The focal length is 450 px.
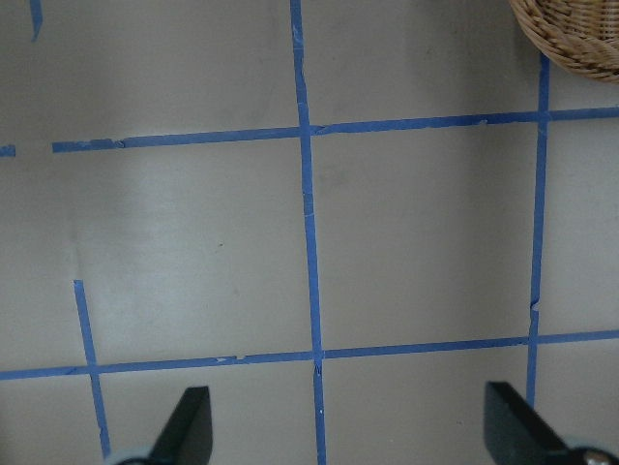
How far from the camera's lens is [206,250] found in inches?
18.22

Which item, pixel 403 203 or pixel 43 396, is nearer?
pixel 403 203

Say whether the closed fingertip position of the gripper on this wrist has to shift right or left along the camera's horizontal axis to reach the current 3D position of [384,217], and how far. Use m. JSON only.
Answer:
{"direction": "right", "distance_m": 0.063}

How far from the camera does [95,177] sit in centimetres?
44.6

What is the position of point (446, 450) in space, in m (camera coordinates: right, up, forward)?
(0.155, -0.251, 0.516)

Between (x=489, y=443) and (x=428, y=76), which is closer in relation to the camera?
(x=489, y=443)

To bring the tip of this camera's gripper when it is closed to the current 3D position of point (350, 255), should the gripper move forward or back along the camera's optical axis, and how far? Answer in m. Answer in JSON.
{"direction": "forward", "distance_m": 0.306}

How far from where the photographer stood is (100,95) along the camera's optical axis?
430mm

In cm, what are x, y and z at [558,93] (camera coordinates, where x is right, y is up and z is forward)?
(24.0, 13.5, 43.6)

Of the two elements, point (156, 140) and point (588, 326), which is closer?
point (156, 140)

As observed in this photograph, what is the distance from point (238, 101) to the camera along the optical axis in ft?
1.421

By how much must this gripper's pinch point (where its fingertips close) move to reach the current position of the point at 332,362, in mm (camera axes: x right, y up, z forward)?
(11, -84, 331)

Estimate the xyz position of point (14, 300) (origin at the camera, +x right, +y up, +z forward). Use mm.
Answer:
(-311, -72, 471)

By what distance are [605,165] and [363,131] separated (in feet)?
0.815

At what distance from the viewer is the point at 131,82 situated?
1.405ft

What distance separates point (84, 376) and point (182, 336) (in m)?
0.118

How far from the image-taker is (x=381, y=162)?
44.7 centimetres

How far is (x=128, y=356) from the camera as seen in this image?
0.485 meters

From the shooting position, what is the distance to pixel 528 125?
442 millimetres

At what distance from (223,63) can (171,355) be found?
0.306 m

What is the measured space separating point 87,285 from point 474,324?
411 millimetres

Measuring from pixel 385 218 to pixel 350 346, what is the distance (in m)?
0.144

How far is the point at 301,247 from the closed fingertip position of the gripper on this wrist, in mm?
307

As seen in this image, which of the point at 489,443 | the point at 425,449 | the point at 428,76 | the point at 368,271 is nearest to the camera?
the point at 489,443

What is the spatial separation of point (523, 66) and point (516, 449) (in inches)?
15.99

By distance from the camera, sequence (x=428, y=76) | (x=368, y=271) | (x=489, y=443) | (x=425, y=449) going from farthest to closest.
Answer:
(x=425, y=449) → (x=368, y=271) → (x=428, y=76) → (x=489, y=443)

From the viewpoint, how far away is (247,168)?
1.465 ft
